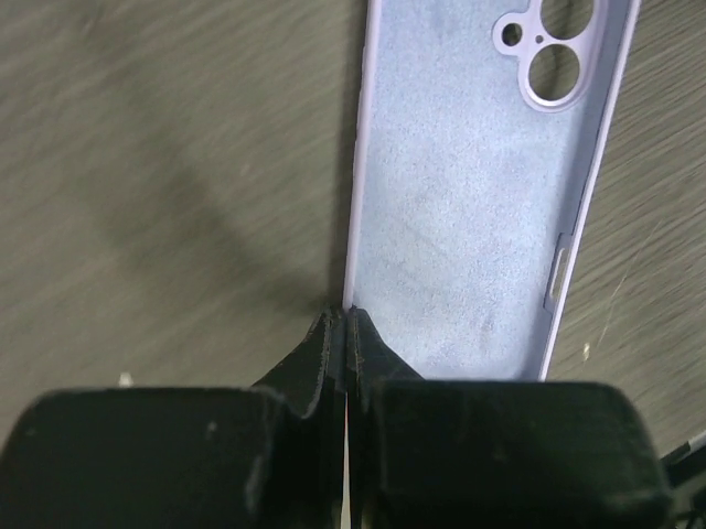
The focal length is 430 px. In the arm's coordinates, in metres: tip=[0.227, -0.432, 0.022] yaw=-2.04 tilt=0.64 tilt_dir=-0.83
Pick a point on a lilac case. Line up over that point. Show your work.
Lilac case: at (464, 219)
Spot straight below the gripper: (340, 314)
Error right in the picture: about 0.045 m
Error up in the picture: about 0.033 m
Picture right, in the arm's axes = (cos(yaw), sin(yaw)) = (cos(-2.04), sin(-2.04)) = (-0.452, -0.892)
Picture up, in the arm's axes = (-sin(yaw), cos(yaw)) = (0.892, -0.452)
Move = error right * picture right + error up * picture up = 0.045 * (-0.452, -0.892) + 0.033 * (0.892, -0.452) = (0.009, -0.055) m
New position = tip + move = (0.227, -0.432) + (0.009, -0.055) = (0.236, -0.487) m
Length of the move = sqrt(0.009^2 + (-0.055)^2) = 0.056 m
Lined up already (within 0.02 m)? 0.056 >= 0.02, so no
